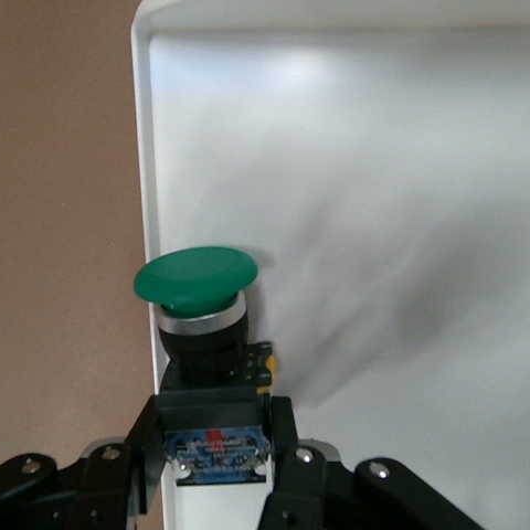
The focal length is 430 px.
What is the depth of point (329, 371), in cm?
17.9
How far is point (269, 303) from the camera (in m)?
0.173
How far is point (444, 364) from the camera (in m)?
0.169
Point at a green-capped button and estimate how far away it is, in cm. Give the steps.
Position in the image: (194, 282)
Opposite edges: (137, 294), (256, 269)
Span in the image = √((256 - 137)² + (294 - 269)²) = 122 px
Real span ≈ 3.7 cm
Distance = focal length · real span / span in the image = 430 · 3.7 / 122 = 13.0 cm
